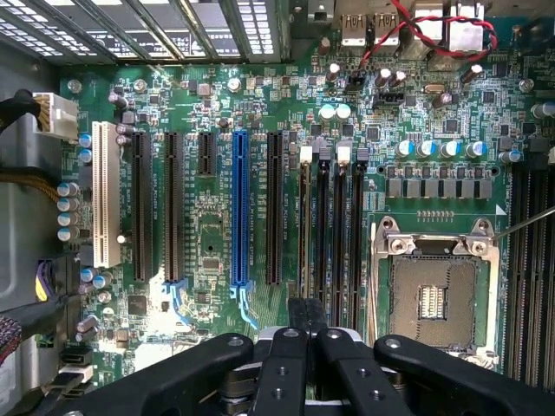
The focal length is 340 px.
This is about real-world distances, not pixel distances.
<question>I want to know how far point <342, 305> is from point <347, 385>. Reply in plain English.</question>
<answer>I'd say 12.7 centimetres.</answer>
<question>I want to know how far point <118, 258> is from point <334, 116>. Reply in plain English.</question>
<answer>I'd say 15.5 centimetres.</answer>
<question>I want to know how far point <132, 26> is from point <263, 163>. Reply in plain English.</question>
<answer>I'd say 9.7 centimetres.</answer>
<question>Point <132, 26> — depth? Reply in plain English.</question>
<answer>I'd estimate 16.7 centimetres.</answer>
